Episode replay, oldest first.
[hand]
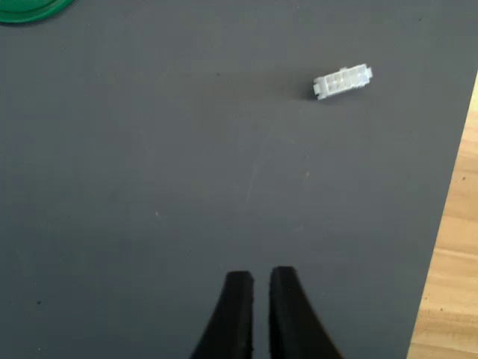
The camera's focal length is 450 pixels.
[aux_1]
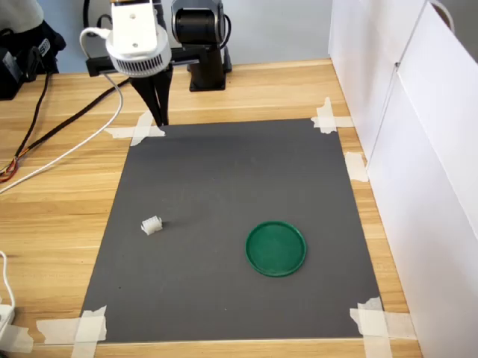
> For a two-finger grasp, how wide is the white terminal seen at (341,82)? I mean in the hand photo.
11 millimetres.
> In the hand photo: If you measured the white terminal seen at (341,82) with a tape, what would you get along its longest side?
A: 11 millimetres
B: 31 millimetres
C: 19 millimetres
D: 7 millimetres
B
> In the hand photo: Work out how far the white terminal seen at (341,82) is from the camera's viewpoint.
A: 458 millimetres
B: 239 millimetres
B
